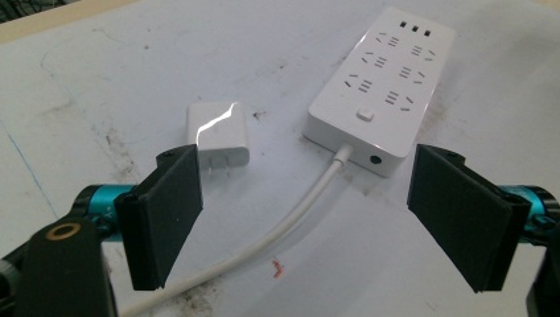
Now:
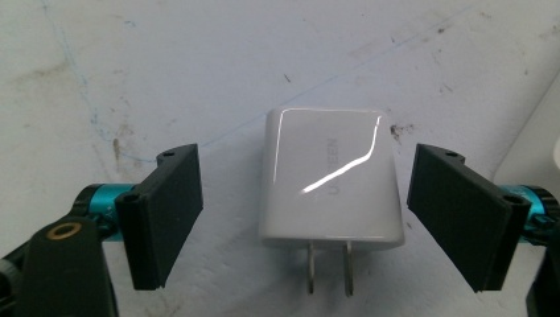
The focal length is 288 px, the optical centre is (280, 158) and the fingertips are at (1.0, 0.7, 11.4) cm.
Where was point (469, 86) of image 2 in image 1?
[295, 91]
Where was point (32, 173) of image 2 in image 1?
[61, 157]
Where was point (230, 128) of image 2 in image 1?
[169, 124]
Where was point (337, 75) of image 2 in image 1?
[226, 93]
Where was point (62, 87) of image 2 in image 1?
[71, 115]
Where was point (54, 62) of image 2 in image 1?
[64, 103]
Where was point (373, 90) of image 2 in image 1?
[245, 98]
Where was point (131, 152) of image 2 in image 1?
[117, 141]
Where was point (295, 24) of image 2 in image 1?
[203, 70]
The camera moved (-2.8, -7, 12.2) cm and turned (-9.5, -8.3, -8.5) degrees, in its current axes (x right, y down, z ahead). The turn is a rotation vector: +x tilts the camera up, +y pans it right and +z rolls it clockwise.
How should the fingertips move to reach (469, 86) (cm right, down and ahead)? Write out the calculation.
Match in image 1: (295, 91)
Lens distortion: small
With the camera's turn undone = (295, 91) rotated by (9.5, 8.3, 8.5) degrees = (354, 43)
Disparity in x = 354 − 469 = -115 px
Pixels from centre = 354 − 280 = 74 px
Depth = (focal length × move right − pixels from centre × move ahead) / disparity = (288 × (-2.8) − 74 × 12.2) / (-115) = (-806.4 − 902.8) / (-115) = -1709.2 / (-115) = 14.9 cm
Right of the camera = (x − centre x) × depth / focal length = (469 − 280) × 14.9 / 288 = 9.8 cm
Down from the camera = (y − centre y) × depth / focal length = (86 − 158) × 14.9 / 288 = -3.7 cm
From the fingertips = (right, down, depth) − fingertips = (9.8, -3.7, 14.9) − (1.0, 0.7, 11.4) = (8.8, -4.4, 3.5) cm
Between the fingers? no
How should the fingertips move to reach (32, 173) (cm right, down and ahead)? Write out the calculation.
Match in image 1: (61, 157)
Lens distortion: small
With the camera's turn undone = (61, 157) rotated by (9.5, 8.3, 8.5) degrees = (122, 84)
Disparity in x = 122 − 32 = 90 px
Pixels from centre = 122 − 280 = -158 px
Depth = (focal length × move right − pixels from centre × move ahead) / disparity = (288 × (-2.8) − (-158) × 12.2) / 90 = (-806.4 − (-1927.6)) / 90 = 1121.2 / 90 = 12.5 cm
Right of the camera = (x − centre x) × depth / focal length = (32 − 280) × 12.5 / 288 = -10.8 cm
Down from the camera = (y − centre y) × depth / focal length = (173 − 158) × 12.5 / 288 = 0.7 cm
From the fingertips = (right, down, depth) − fingertips = (-10.8, 0.7, 12.5) − (1.0, 0.7, 11.4) = (-11.8, 0.0, 1.1) cm
Between the fingers? no
